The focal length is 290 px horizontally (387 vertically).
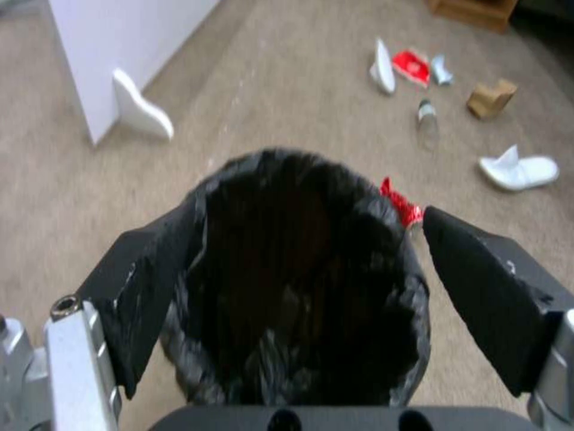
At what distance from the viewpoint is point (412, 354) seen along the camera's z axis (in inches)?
10.69

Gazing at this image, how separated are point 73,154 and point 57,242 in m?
0.20

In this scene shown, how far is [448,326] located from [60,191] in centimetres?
83.6

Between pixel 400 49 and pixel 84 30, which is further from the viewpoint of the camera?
pixel 400 49

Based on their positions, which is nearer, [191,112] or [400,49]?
[191,112]

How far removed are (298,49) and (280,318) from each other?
90.6cm

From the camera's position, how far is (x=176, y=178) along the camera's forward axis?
27.15 inches

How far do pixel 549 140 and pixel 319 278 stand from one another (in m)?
1.14

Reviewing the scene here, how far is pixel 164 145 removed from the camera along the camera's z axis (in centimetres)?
74.0

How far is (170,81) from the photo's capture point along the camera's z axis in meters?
0.89

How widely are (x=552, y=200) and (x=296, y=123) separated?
0.78 meters

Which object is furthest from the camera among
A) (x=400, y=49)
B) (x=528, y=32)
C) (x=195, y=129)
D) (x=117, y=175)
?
(x=528, y=32)

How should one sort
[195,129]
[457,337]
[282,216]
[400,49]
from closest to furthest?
[282,216]
[457,337]
[195,129]
[400,49]

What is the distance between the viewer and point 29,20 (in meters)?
0.95

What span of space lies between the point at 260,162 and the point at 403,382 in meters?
0.22

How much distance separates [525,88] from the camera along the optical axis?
4.146ft

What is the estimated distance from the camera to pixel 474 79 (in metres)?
1.24

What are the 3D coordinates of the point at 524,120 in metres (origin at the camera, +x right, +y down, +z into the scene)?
(0.903, -0.267, 1.104)

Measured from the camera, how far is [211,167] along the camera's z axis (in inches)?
28.61

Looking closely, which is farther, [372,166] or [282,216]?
[372,166]

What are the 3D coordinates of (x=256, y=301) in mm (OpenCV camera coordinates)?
(-43, 95, 422)

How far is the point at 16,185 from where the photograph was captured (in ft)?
2.00

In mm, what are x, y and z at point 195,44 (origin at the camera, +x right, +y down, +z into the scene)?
(-325, -451, 1032)
